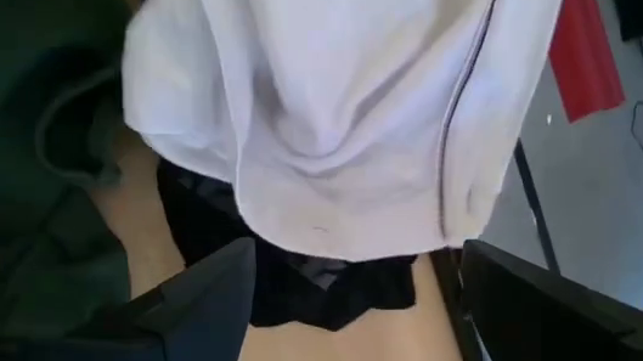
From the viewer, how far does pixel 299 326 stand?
393 mm

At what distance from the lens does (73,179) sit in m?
0.26

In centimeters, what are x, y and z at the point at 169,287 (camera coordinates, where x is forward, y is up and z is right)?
(7.4, -2.0, -2.9)

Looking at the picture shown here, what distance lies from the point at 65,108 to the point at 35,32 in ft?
0.15

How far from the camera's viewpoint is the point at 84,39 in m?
0.25

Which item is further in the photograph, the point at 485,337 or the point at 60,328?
the point at 60,328

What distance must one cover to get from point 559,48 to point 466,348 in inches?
85.11

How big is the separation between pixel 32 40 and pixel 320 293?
0.908 ft

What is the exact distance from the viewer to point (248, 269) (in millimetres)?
96

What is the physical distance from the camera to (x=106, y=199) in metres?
0.34

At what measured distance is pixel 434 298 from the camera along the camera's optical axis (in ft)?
1.53

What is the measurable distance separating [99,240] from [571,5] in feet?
8.61

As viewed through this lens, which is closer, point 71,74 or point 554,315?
point 554,315

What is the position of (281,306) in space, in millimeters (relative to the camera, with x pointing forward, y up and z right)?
(358, -116, -37)

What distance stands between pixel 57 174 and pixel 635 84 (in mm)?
3137

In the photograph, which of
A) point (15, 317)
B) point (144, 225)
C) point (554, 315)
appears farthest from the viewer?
point (144, 225)

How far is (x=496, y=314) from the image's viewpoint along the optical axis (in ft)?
0.29

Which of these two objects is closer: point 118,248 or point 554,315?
point 554,315

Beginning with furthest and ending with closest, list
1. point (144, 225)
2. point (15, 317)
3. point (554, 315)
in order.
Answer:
point (144, 225)
point (15, 317)
point (554, 315)

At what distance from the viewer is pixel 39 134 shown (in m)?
0.24

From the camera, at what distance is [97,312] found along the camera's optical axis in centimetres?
26.7

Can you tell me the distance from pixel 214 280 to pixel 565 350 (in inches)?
2.56

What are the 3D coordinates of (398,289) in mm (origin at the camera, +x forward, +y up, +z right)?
(424, -119, 83)
